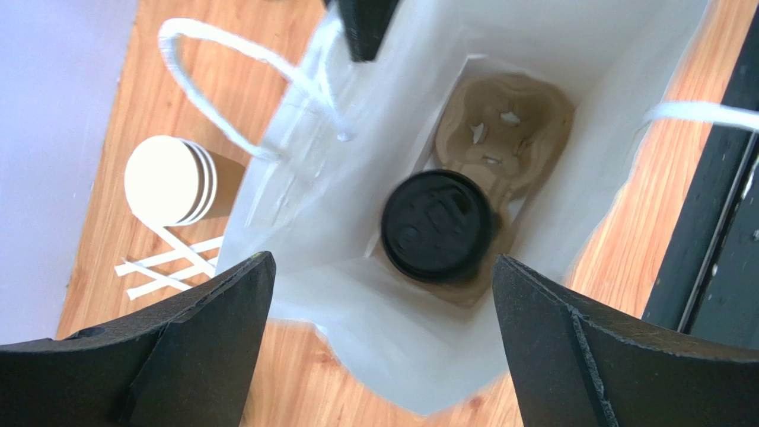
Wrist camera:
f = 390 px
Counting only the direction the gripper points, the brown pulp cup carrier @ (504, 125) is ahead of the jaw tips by 21.0 cm.
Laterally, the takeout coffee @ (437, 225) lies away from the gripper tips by 3.6 cm right.
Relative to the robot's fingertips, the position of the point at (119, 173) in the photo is higher.
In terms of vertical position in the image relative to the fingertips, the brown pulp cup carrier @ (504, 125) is further up.
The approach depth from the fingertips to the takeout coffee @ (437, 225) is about 8.5 cm.
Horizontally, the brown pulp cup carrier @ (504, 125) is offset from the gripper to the right.
